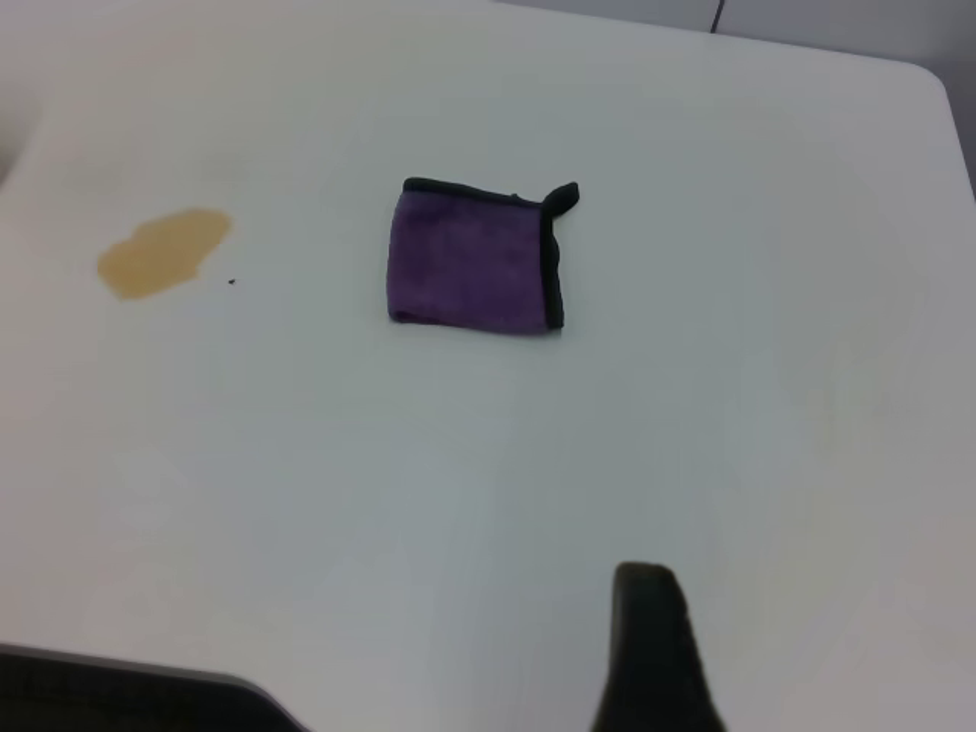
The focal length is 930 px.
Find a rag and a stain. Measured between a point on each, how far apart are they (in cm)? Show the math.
Rag: at (473, 258), depth ≈ 60.7 cm
Stain: at (162, 252), depth ≈ 60.5 cm
Gap in the image plane ≈ 20.1 cm
Depth gap = 60.7 - 60.5 = 0.2 cm
Straight-line distance = √(gap in the image plane² + depth gap²) = √(20.1² + 0.2²) = 20.1 cm
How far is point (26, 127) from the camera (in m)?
0.656
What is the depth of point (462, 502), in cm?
52.2
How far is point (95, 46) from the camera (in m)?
0.709
